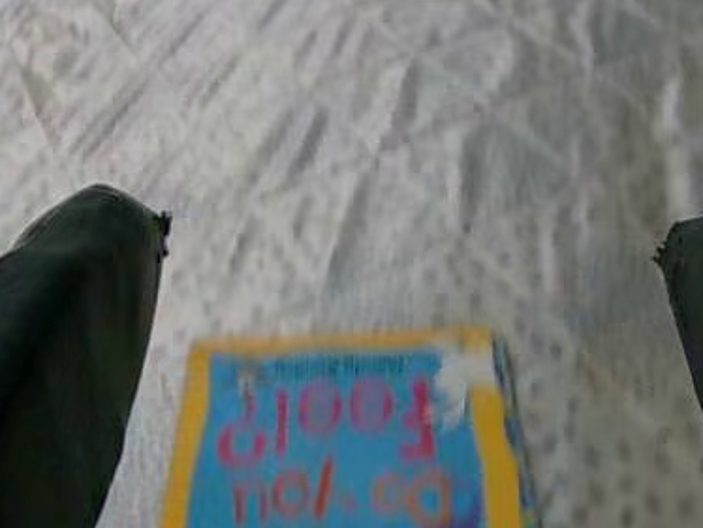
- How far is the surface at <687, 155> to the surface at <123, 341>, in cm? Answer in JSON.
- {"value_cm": 51.5}
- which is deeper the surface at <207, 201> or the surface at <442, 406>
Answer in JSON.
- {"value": "surface at <207, 201>"}
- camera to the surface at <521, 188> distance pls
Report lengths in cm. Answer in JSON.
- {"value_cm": 51.2}
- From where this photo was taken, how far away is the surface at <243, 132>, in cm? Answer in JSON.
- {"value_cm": 57.9}
